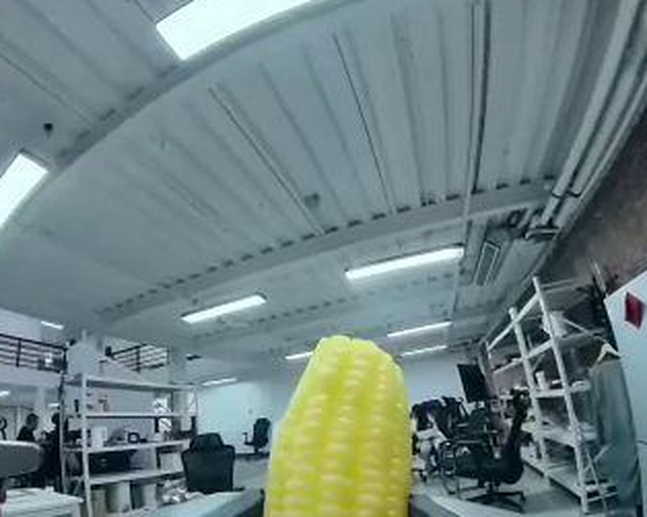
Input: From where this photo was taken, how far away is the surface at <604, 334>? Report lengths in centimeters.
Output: Close to 160.6cm.
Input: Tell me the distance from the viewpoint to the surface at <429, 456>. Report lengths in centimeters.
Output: The depth is 348.9cm.
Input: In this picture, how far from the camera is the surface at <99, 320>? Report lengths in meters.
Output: 3.788m.
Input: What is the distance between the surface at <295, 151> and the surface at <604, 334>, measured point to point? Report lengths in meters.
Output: It comes to 2.458m.
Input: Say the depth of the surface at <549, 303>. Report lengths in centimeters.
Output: About 239.5cm.
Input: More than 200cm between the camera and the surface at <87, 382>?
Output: yes
